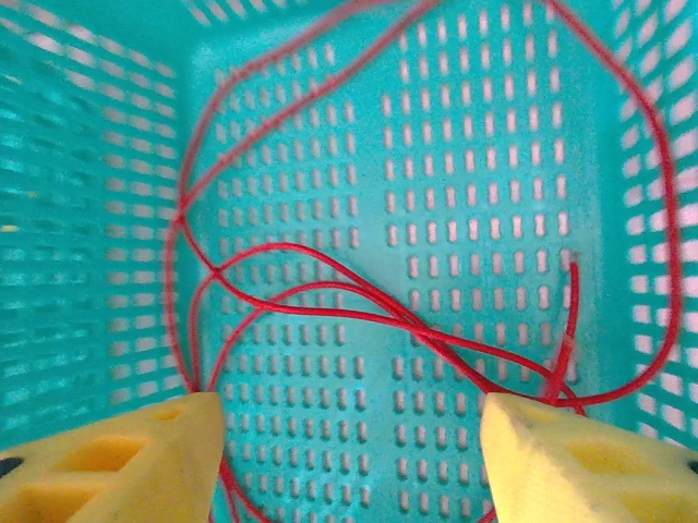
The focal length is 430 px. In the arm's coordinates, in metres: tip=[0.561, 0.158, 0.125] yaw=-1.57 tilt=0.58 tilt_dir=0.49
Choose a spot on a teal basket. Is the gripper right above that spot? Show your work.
Teal basket: pixel (483, 157)
Going straight down, the gripper lands at: (418, 346)
Offset right in the image ≈ 0.028 m
Offset up in the image ≈ 0.083 m
Image right, in the arm's axes = (cos(yaw), sin(yaw)) = (cos(-1.57), sin(-1.57)) = (0.001, -1.000)
Image up, in the arm's axes = (-sin(yaw), cos(yaw)) = (1.000, 0.001)
Move = offset right × image right + offset up × image up = 0.028 × (0.001, -1.000) + 0.083 × (1.000, 0.001) = (0.083, -0.028) m
New position = tip + move = (0.561, 0.158) + (0.083, -0.028) = (0.644, 0.130) m
Length of the move = √(0.083² + (-0.028)²) = 0.088 m
Lined up (within 0.02 m)? 0.088 ≥ 0.02, so no
